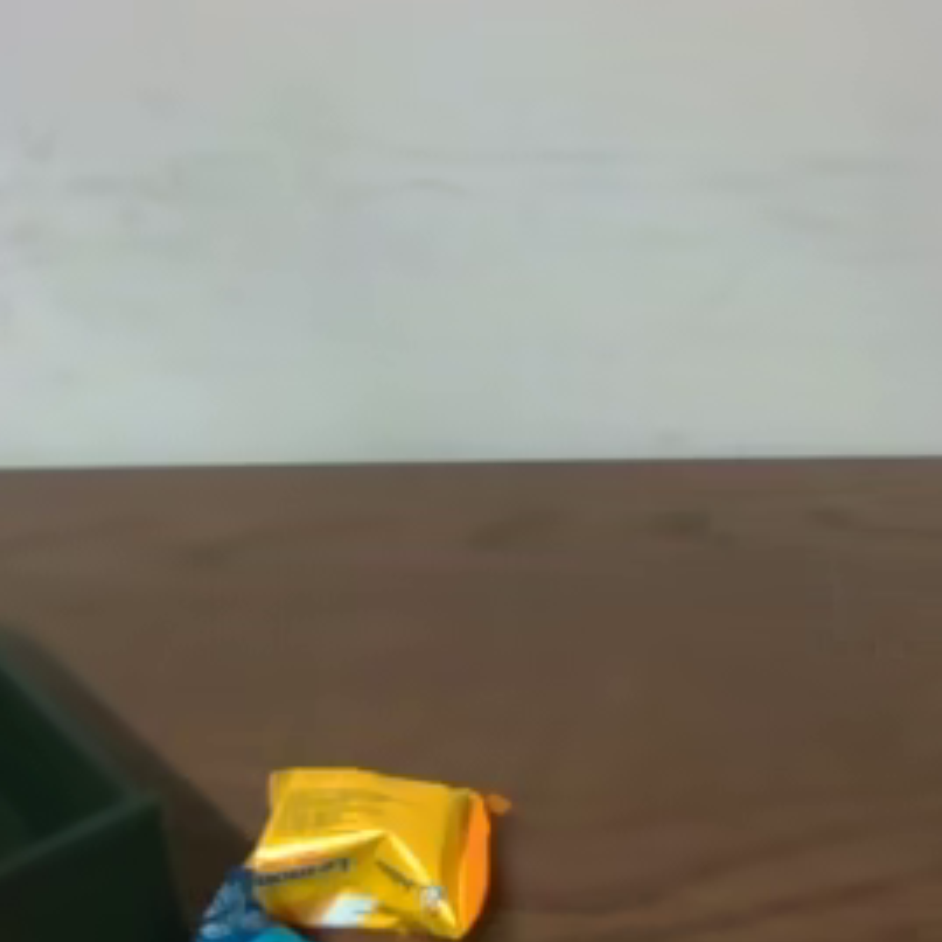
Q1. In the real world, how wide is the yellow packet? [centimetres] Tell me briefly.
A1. About 4.1 cm.

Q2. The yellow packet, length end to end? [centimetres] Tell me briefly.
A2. Looks like 6.2 cm.

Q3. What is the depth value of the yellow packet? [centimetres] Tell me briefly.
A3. 30.8 cm.

